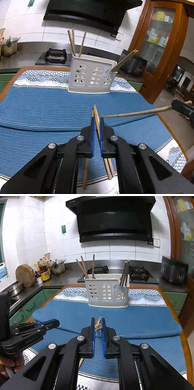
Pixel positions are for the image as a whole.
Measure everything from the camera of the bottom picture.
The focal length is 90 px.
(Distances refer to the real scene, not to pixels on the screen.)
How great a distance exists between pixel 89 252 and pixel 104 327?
3.924 ft

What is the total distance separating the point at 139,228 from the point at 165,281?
0.652m

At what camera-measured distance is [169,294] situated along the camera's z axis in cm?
61.5

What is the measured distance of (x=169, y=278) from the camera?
2.139 feet

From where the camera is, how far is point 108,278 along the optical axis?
1.388ft

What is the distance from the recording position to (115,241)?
995 millimetres

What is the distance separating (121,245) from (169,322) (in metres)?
1.016

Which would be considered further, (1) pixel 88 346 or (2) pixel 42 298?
(2) pixel 42 298

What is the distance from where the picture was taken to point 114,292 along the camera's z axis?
0.387 m

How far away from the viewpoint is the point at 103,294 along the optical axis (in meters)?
0.404

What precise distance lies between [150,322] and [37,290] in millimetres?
1023

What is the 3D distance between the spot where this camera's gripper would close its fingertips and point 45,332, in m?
0.108

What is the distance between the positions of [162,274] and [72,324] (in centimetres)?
95.0

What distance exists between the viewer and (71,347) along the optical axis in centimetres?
6.4

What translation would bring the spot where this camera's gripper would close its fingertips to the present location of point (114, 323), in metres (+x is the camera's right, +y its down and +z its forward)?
(0.066, 0.073, 0.212)

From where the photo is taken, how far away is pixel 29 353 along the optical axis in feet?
0.717

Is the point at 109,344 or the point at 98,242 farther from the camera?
the point at 98,242

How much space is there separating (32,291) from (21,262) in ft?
1.441

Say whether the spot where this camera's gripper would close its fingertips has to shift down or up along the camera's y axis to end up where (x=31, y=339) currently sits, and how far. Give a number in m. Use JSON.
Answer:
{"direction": "down", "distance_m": 0.030}

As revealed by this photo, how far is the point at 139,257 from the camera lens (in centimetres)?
102.0

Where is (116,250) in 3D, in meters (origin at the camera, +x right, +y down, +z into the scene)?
(0.241, -0.540, 1.049)

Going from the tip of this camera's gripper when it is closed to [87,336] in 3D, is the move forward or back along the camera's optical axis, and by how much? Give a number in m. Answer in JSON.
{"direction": "back", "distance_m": 0.044}

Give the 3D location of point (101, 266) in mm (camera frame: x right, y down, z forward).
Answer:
(65, -355, 1168)

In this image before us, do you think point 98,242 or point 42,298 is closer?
point 42,298

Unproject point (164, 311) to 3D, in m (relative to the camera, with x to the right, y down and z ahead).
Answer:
(0.321, 0.082, 0.344)

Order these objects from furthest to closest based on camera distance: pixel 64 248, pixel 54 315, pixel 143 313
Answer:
1. pixel 64 248
2. pixel 54 315
3. pixel 143 313

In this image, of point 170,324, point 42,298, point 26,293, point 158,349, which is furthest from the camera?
point 42,298
